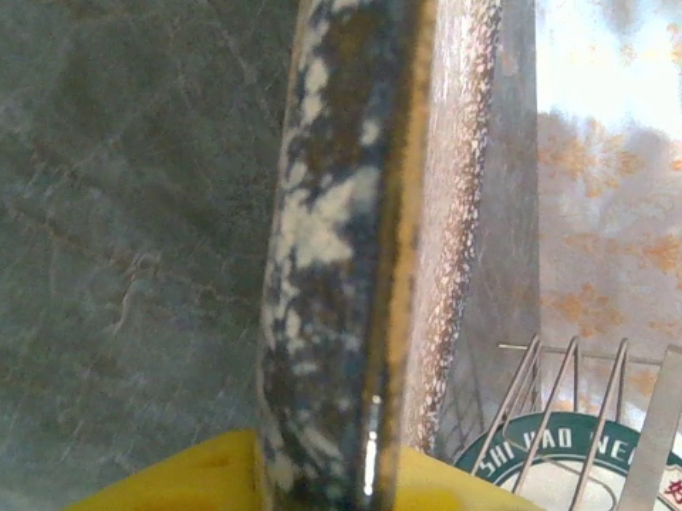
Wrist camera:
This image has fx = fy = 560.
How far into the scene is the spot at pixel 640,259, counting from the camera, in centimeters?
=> 41 centimeters
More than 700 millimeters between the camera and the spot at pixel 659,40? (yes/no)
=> No
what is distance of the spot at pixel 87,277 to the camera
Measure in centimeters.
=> 13 centimeters
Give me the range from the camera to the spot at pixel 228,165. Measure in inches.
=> 6 inches
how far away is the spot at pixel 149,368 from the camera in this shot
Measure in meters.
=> 0.15 meters
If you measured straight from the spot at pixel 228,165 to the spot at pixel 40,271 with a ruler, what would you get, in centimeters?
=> 6 centimeters
